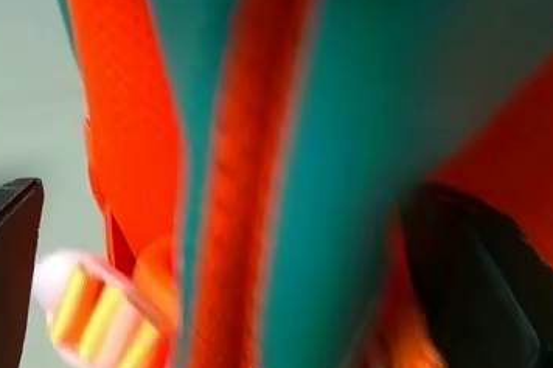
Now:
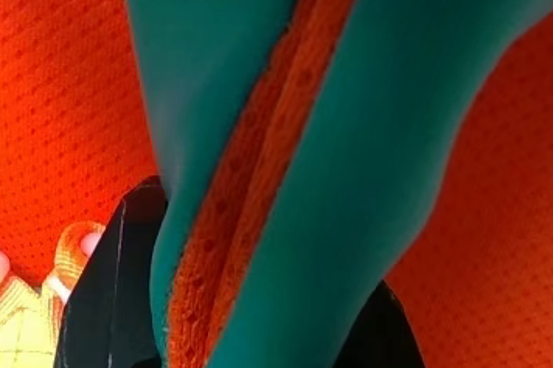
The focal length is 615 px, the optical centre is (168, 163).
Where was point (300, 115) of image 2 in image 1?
moved
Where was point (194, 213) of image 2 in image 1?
moved
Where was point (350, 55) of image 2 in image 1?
moved
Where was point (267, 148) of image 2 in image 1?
moved
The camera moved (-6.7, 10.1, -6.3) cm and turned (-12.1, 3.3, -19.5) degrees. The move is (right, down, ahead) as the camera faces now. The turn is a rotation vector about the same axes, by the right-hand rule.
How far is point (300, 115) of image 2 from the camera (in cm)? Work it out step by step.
Same point in image 1: it moved, so can't triangulate
Estimated depth ≈ 6.1 cm
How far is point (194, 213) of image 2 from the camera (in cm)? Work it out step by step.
Same point in image 1: it moved, so can't triangulate
Estimated depth ≈ 7.2 cm
